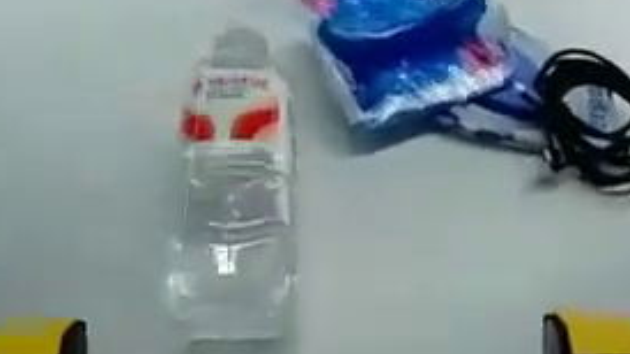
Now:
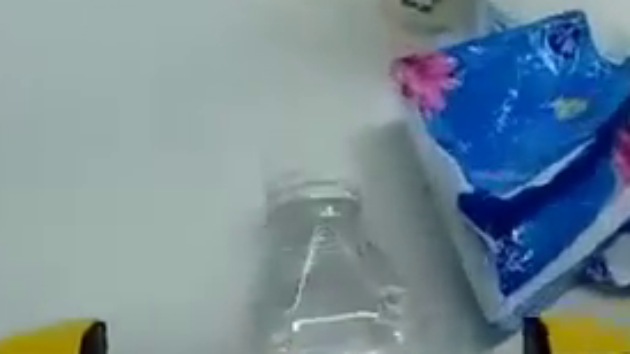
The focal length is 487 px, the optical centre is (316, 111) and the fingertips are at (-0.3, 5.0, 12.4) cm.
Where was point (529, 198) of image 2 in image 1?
[378, 49]
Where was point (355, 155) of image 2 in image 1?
[276, 55]
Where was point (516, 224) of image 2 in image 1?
[372, 71]
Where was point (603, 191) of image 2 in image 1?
[450, 71]
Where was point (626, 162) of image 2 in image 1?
[474, 59]
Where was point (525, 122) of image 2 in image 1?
[381, 17]
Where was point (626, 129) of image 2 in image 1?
[473, 38]
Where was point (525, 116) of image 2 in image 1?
[382, 14]
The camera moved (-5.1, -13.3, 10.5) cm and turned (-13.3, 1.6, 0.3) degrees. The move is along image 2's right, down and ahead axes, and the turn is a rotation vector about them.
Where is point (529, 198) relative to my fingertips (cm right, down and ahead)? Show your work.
Same point in image 1: (378, 49)
Lens distortion: large, but it mostly cancels out here
Without the rotation = (378, 49) rotated by (13.3, -1.6, -0.3) degrees = (367, -72)
Parallax in y = -72 - 198 = -270 px
Pixels from centre = -72 - 111 = -183 px
Depth = (focal length × move down - pixels from centre × move ahead) / parallax = (487 × (-13.3) - (-183) × 10.5) / (-270) = (-6477.1 - (-1921.5)) / (-270) = -4555.6 / (-270) = 16.9 cm
Right of the camera ≈ 8.1 cm
Down from the camera ≈ 3.3 cm
Offset = (right, down, depth) - fingertips = (8.1, 3.3, 16.9) - (-0.3, 5.0, 12.4) = (8.4, -1.7, 4.5) cm
Would closing now pinch that exact spot? no
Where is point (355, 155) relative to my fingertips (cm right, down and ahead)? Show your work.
Same point in image 1: (276, 55)
Lens distortion: small
Without the rotation = (276, 55) rotated by (13.3, -1.6, -0.3) degrees = (259, -65)
Parallax in y = -65 - 155 = -220 px
Pixels from centre = -65 - 111 = -176 px
Depth = (focal length × move down - pixels from centre × move ahead) / parallax = (487 × (-13.3) - (-176) × 10.5) / (-220) = (-6477.1 - (-1848)) / (-220) = -4629.1 / (-220) = 21.0 cm
Right of the camera = (x - centre x) × depth / focal length = (355 - 316) × 21.0 / 487 = 1.7 cm
Down from the camera = (y - centre y) × depth / focal length = (155 - 111) × 21.0 / 487 = 1.9 cm
Offset = (right, down, depth) - fingertips = (1.7, 1.9, 21.0) - (-0.3, 5.0, 12.4) = (2.0, -3.1, 8.6) cm
Would closing now pinch that exact spot? no
